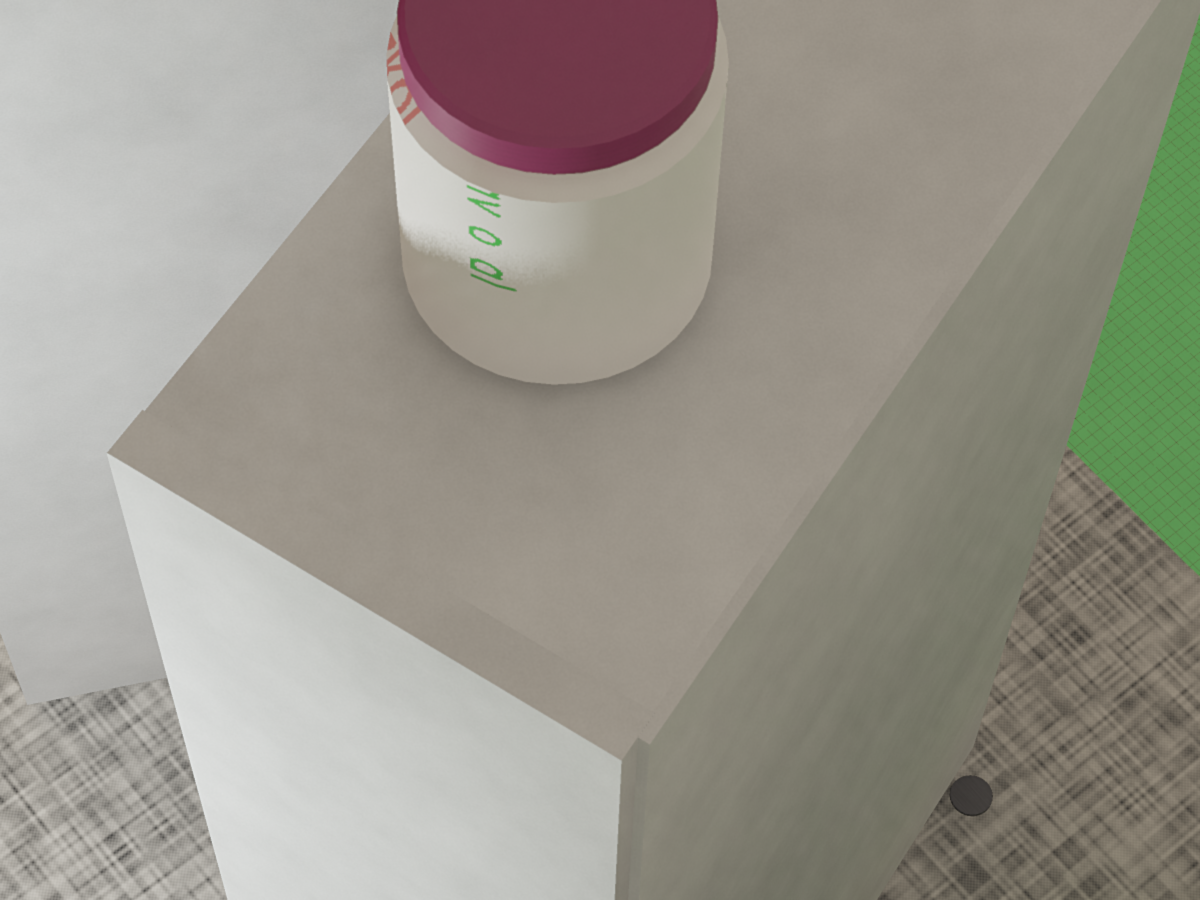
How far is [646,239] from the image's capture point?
752mm

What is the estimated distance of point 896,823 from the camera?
4.374ft

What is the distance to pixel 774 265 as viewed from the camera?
82.8cm

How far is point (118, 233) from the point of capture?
44.46 inches

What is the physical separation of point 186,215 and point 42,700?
0.406 m

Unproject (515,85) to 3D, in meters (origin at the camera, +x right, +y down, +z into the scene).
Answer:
(-0.020, -0.086, 0.718)

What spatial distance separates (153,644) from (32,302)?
1.028 ft

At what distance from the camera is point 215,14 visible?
1.028m

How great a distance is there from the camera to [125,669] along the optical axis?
144.9 centimetres

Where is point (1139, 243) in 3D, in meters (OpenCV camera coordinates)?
(0.413, -0.158, 2.324)

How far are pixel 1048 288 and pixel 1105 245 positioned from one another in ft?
0.229

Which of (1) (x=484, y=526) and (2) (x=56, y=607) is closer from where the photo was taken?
(1) (x=484, y=526)

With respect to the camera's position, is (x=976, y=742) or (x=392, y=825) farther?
(x=976, y=742)

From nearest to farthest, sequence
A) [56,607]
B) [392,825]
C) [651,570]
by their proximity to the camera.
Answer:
[651,570], [392,825], [56,607]

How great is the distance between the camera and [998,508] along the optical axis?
43.75 inches

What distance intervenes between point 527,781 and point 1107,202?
11.72 inches

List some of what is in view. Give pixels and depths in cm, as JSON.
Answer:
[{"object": "coin", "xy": [971, 795], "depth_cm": 144.4}]

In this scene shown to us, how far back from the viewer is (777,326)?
81.9cm
